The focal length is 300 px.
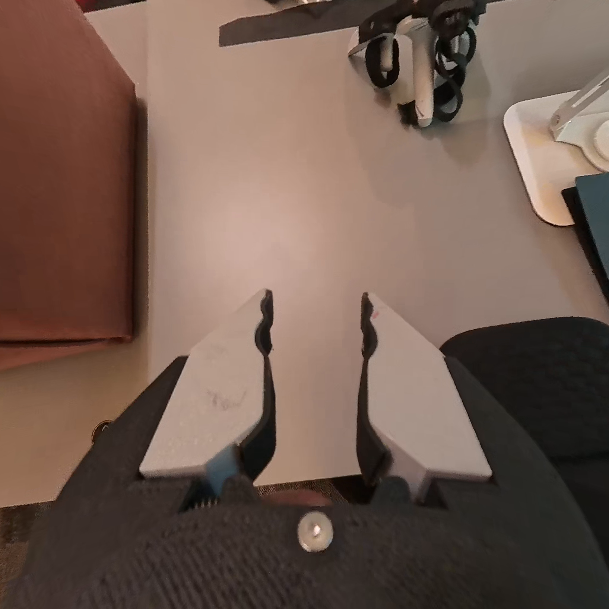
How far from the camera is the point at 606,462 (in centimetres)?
25.1

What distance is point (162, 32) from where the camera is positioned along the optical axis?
0.471 m

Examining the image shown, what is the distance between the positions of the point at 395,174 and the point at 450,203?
0.243 ft

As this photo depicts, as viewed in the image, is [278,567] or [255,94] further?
[255,94]

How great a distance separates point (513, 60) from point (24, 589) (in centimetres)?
58.4

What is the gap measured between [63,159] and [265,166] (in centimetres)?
20.4

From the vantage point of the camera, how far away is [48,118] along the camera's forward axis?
305 mm

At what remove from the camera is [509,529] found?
0.162 ft

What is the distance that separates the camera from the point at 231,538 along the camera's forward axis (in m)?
0.047

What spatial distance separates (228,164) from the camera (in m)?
0.399

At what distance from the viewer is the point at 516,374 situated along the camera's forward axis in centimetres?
27.4

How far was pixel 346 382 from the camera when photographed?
1.014 ft

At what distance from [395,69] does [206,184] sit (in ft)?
0.882

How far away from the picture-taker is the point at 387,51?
359 millimetres

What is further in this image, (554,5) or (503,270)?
(554,5)

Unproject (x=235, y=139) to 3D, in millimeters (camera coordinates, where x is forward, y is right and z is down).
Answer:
(408, -87, -212)

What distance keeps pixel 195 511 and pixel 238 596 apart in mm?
15

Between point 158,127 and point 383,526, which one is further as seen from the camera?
point 158,127

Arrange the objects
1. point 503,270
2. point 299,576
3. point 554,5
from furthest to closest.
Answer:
point 554,5 > point 503,270 > point 299,576

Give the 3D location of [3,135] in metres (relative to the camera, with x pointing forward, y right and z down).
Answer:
(0.260, -0.238, -0.132)

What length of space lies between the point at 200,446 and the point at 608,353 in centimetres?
37.3

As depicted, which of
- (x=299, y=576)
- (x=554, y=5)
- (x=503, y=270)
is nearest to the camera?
(x=299, y=576)

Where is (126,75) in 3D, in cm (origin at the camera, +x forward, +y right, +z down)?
(44.8, -24.4, -31.3)
